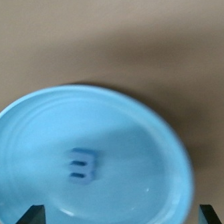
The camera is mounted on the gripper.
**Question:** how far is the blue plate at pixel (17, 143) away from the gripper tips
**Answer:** 13.4 cm.

